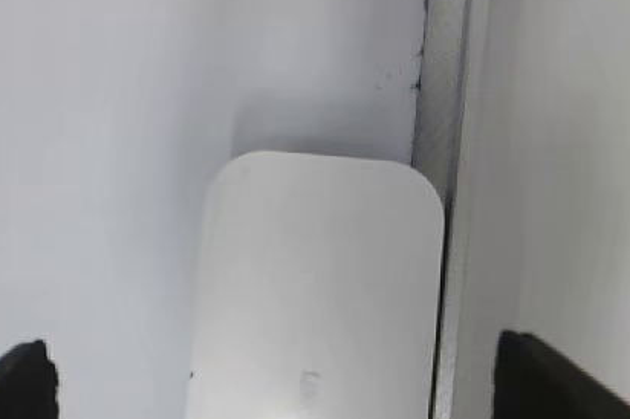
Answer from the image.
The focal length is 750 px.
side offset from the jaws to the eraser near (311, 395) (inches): right: 0.5
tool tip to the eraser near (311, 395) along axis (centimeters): 7.1
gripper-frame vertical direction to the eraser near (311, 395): down
